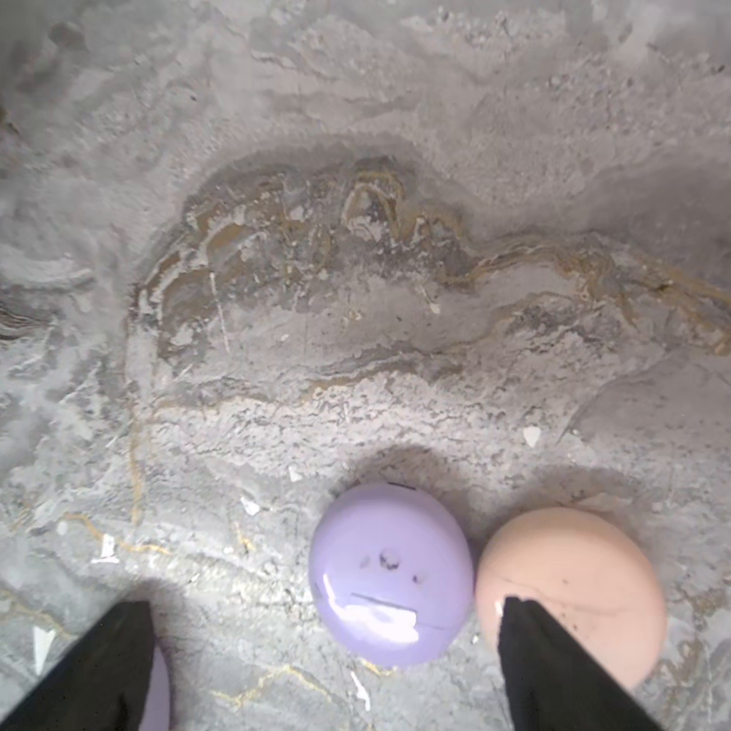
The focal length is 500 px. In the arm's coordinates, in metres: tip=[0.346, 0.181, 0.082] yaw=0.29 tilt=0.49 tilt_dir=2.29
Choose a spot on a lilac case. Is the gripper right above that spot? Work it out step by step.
Lilac case: at (391, 573)
Where the gripper would land: (372, 522)
Offset right in the picture ≈ 0.006 m
Offset up in the picture ≈ -0.013 m
Picture right, in the arm's axes = (cos(yaw), sin(yaw)) = (cos(0.29), sin(0.29)) = (0.958, 0.286)
Picture up, in the arm's axes = (-sin(yaw), cos(yaw)) = (-0.286, 0.958)
Move = offset right × picture right + offset up × picture up = 0.006 × (0.958, 0.286) + (-0.013) × (-0.286, 0.958) = (0.009, -0.011) m
New position = tip + move = (0.346, 0.181) + (0.009, -0.011) = (0.355, 0.170) m
Length of the move = √(0.009² + (-0.011)²) = 0.014 m
Lined up (within 0.02 m)? 0.014 < 0.02, so yes
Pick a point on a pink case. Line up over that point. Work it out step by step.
Pink case: at (597, 581)
Where the gripper would land: (372, 522)
Offset right in the picture ≈ 0.061 m
Offset up in the picture ≈ -0.010 m
Picture right, in the arm's axes = (cos(yaw), sin(yaw)) = (cos(0.29), sin(0.29)) = (0.958, 0.286)
Picture up, in the arm's axes = (-sin(yaw), cos(yaw)) = (-0.286, 0.958)
Move = offset right × picture right + offset up × picture up = 0.061 × (0.958, 0.286) + (-0.010) × (-0.286, 0.958) = (0.061, 0.008) m
New position = tip + move = (0.346, 0.181) + (0.061, 0.008) = (0.407, 0.189) m
Length of the move = √(0.061² + 0.008²) = 0.062 m
Already lined up (within 0.02 m)? 0.062 ≥ 0.02, so no
